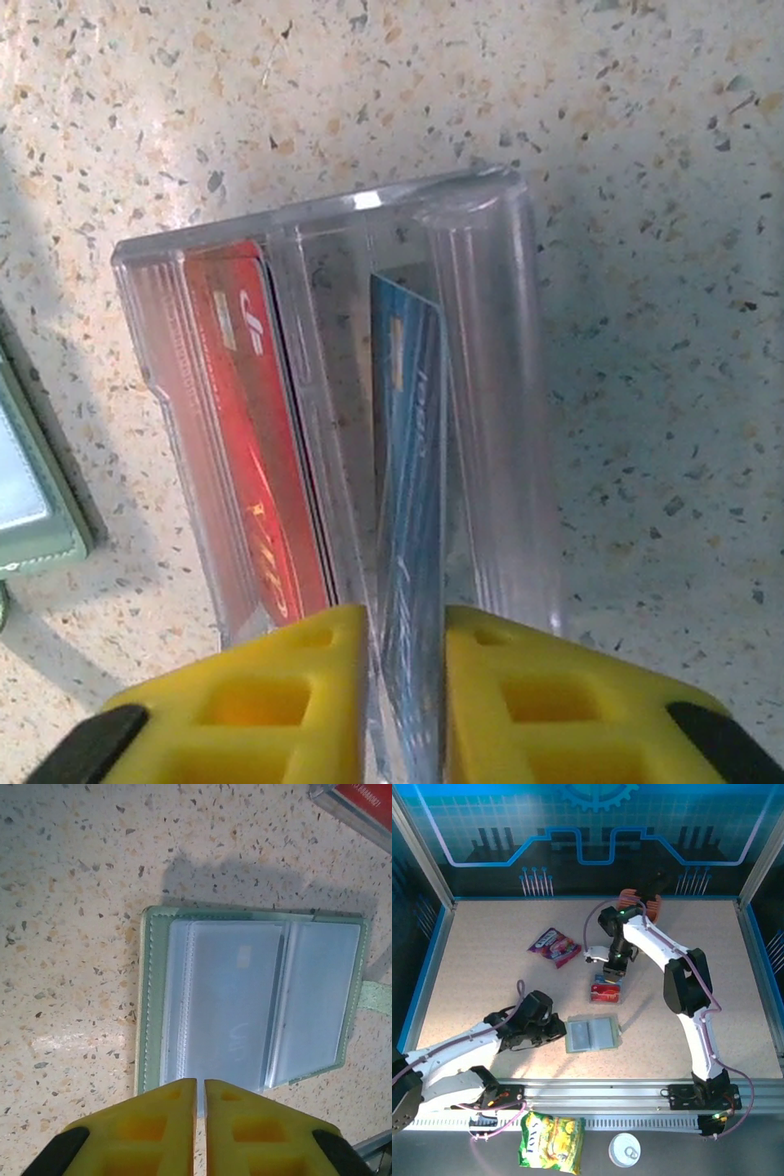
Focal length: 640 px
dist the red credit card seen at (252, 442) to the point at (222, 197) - 5.8 cm
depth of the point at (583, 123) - 12.2 cm
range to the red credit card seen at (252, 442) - 12.2 cm
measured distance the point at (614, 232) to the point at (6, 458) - 15.9 cm
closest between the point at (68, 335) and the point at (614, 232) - the point at (614, 232)
